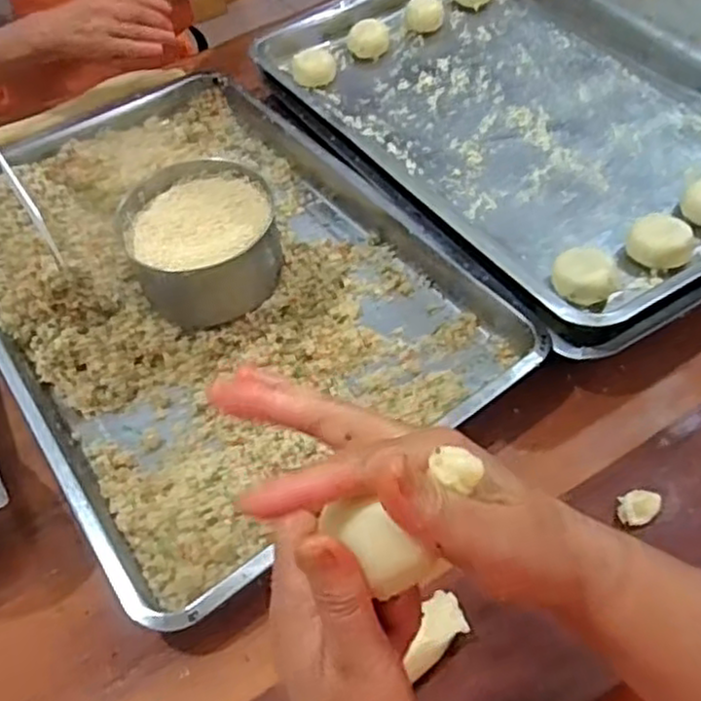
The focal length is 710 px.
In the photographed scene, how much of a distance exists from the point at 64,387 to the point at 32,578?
0.564ft

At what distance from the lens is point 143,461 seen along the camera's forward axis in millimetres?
606

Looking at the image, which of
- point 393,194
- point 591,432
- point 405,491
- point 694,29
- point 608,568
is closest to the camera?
point 405,491

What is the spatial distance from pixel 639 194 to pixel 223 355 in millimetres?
451

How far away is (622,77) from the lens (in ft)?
2.835

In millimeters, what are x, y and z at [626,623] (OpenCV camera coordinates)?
(118, 117, 317)

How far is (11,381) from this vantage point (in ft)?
1.989

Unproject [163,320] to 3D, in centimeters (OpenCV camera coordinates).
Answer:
(-17.7, -2.8, 66.5)

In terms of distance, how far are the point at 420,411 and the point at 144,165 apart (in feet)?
1.420

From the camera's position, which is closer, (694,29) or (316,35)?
(316,35)

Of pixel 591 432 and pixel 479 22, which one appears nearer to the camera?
pixel 591 432

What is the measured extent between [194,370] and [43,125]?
17.70 inches

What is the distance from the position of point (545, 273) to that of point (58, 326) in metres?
0.462

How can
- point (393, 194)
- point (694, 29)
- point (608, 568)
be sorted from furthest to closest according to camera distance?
point (694, 29), point (393, 194), point (608, 568)

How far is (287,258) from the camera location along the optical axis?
681mm

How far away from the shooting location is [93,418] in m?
0.634

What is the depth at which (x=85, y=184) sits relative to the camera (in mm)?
798

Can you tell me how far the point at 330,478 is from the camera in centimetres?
27.1

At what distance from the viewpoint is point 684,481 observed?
574 mm

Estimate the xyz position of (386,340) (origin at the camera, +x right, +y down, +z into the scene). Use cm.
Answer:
(3.2, -1.0, 66.2)

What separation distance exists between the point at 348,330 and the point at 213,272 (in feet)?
0.459

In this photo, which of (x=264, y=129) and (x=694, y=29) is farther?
(x=694, y=29)

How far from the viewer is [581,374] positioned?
0.638 m
